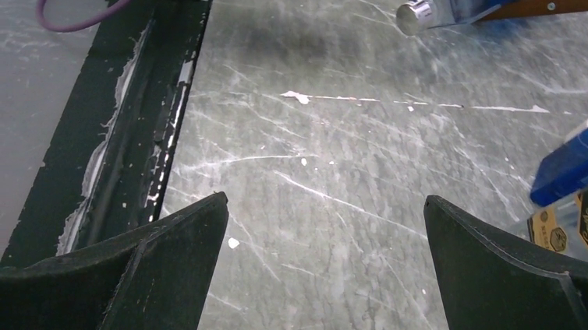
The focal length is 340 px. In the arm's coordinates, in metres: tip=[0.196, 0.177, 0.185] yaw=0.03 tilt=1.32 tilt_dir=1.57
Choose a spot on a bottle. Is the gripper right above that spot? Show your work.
Bottle: at (451, 0)
Where the gripper would land: (312, 267)
Gap right in the picture ≈ 0.136 m
Gap up in the picture ≈ 0.264 m
Picture right, in the arm's axes = (cos(yaw), sin(yaw)) = (cos(0.03), sin(0.03)) = (1.000, 0.030)
Picture up, in the arm's axes = (-sin(yaw), cos(yaw)) = (-0.030, 1.000)
Move = gap right * picture right + gap up * picture up = 0.136 * (1.000, 0.030) + 0.264 * (-0.030, 1.000) = (0.128, 0.268) m
Target = tip + move = (0.196, 0.177) + (0.128, 0.268) = (0.324, 0.445) m
Distance to move = sqrt(0.128^2 + 0.268^2) = 0.297 m
Lined up (within 0.02 m)? 0.297 >= 0.02, so no
